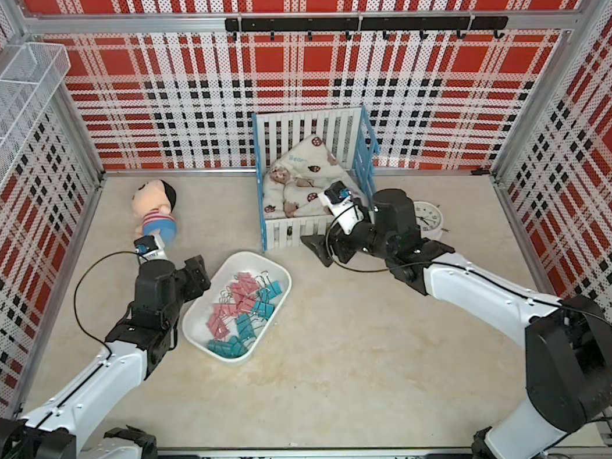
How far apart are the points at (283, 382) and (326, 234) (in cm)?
32.5
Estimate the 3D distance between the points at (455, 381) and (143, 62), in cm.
98.7
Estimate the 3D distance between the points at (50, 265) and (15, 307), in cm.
15.4
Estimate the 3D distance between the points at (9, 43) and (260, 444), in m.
0.95
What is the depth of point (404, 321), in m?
0.95
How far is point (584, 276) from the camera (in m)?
0.94
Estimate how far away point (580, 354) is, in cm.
49.3
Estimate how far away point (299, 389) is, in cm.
85.4
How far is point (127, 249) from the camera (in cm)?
73.7
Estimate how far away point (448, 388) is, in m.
0.86
